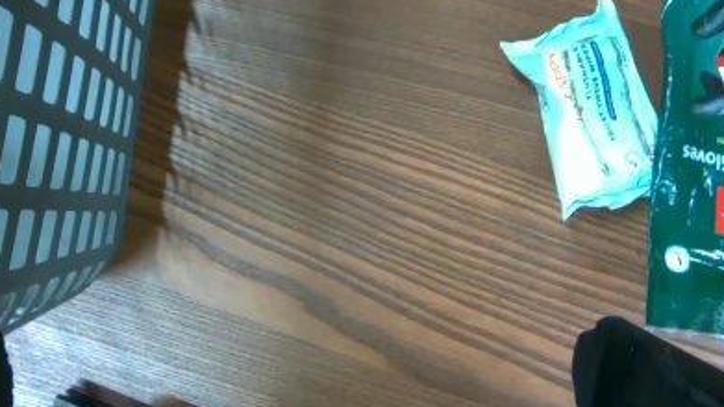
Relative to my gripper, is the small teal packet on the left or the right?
Right.

